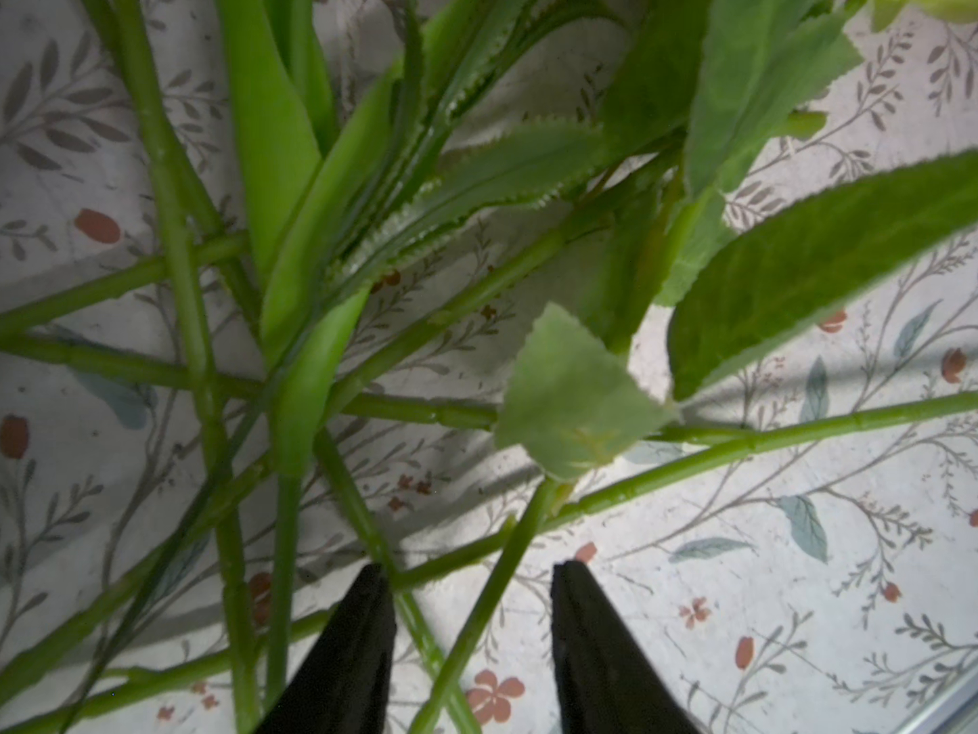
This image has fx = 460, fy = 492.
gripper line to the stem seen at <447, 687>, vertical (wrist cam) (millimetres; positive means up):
-56
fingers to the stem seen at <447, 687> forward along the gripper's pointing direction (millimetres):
10
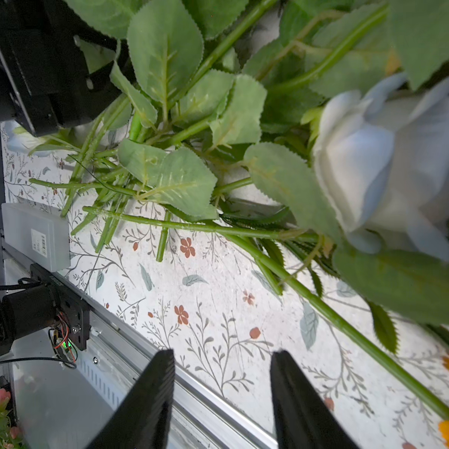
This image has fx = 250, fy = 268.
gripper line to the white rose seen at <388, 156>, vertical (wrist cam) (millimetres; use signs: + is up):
69
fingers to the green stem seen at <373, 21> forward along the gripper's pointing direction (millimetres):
47
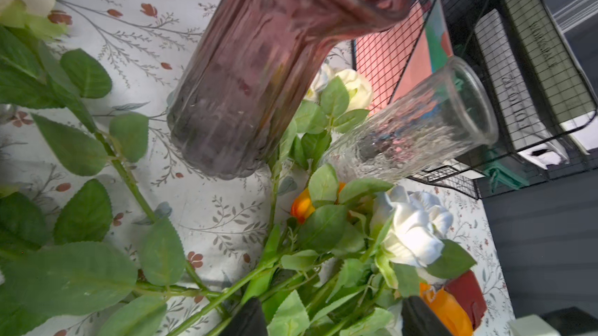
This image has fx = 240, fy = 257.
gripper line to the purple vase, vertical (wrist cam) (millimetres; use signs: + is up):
103
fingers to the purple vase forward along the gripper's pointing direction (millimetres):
70
